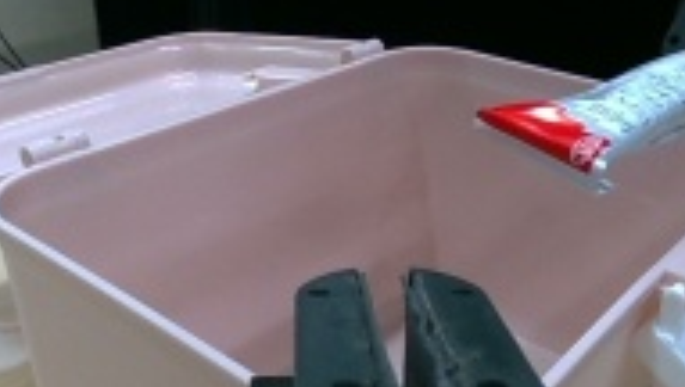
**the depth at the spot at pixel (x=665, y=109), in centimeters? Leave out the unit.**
18.2

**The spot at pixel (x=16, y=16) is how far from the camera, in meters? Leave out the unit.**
1.572

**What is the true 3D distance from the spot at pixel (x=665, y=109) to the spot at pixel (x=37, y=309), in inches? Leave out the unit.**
6.3

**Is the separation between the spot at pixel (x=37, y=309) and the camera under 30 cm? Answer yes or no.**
yes

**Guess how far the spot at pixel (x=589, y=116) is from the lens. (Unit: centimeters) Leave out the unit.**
17.3

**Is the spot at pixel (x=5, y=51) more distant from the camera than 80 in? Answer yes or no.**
no

